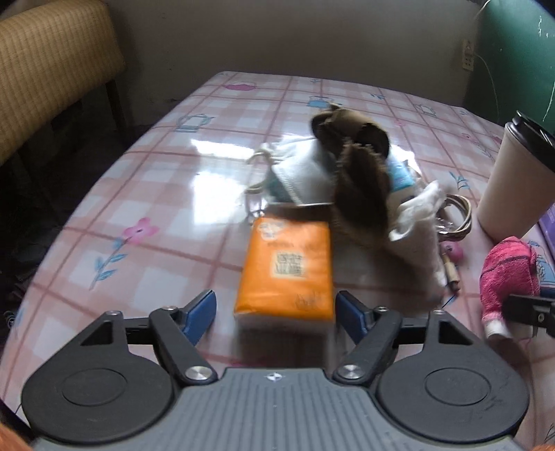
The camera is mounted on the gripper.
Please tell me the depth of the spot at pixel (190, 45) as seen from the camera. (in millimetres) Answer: ~819 mm.
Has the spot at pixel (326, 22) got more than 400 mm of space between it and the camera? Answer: Yes.
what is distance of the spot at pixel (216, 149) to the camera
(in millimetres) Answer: ~276 mm.
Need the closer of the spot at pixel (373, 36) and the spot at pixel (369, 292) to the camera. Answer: The spot at pixel (369, 292).
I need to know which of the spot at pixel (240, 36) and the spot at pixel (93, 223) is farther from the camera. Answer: The spot at pixel (240, 36).
